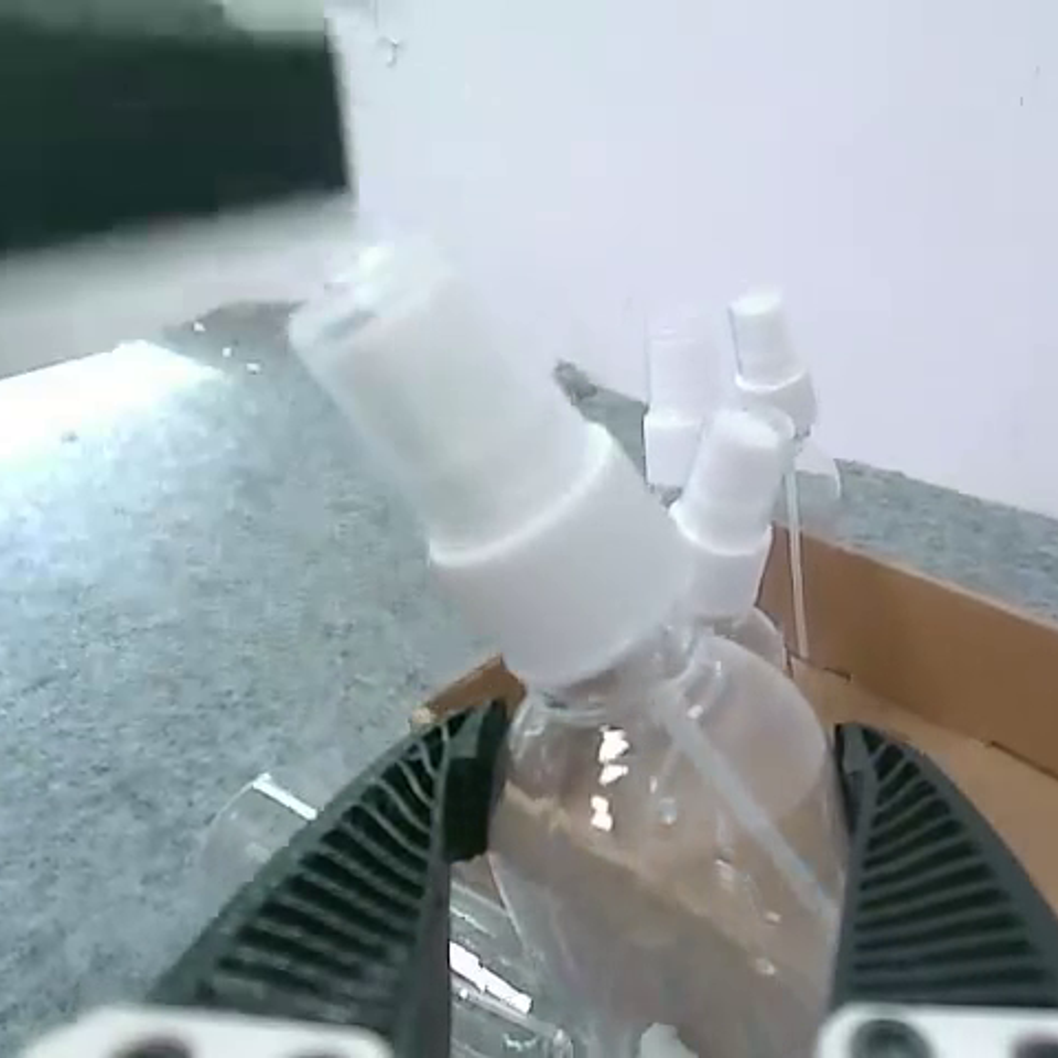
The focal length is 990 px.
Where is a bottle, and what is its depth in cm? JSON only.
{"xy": [668, 843], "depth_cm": 10.7}
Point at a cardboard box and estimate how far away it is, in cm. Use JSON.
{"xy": [1054, 726], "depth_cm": 29.8}
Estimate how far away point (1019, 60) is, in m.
0.407
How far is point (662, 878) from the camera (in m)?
0.106
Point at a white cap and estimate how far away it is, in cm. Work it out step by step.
Pixel: (556, 552)
Endpoints: (415, 512), (567, 403)
Size in pixels = √((567 − 415)² + (512 − 403)²) = 187 px
True size ≈ 1.7 cm
Distance = focal length × true size / size in pixels = 990 × 1.7 / 187 = 9.0 cm
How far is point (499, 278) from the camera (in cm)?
61.5
